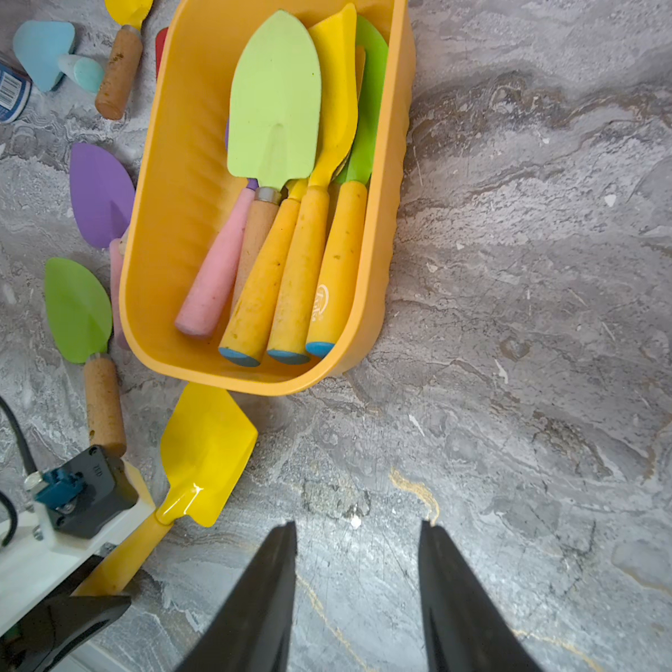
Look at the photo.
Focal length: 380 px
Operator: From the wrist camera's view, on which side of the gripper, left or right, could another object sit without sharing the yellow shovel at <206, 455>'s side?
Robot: Right.
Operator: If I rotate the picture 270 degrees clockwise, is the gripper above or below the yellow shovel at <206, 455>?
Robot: Above.
